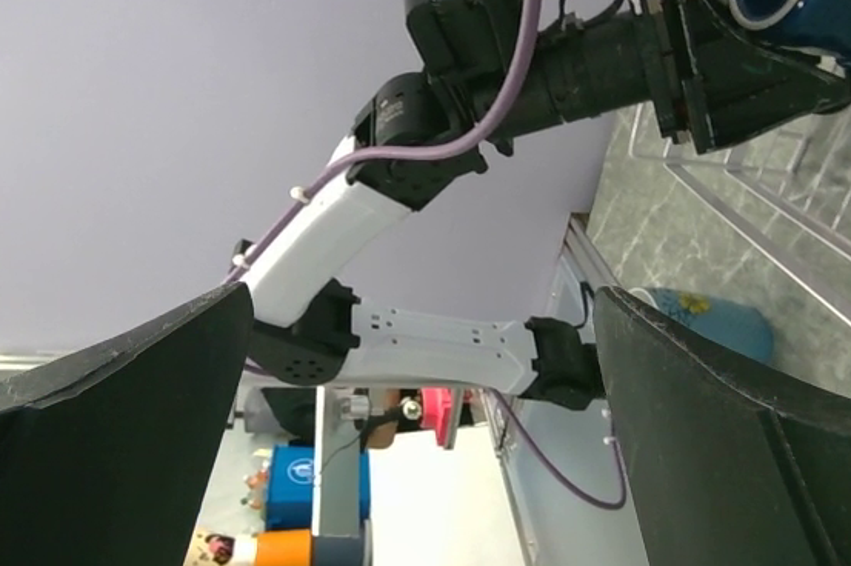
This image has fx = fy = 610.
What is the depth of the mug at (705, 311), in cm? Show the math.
Real size ≈ 10.7 cm
Edges: (650, 287), (772, 342)
Size in pixels = √((772 − 650)² + (342 − 287)²) = 134 px
Distance = focal length × real size / size in pixels = 610 × 10.7 / 134 = 48.7 cm
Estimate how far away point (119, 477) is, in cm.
9.0
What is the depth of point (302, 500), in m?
2.761
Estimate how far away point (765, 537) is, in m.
0.069
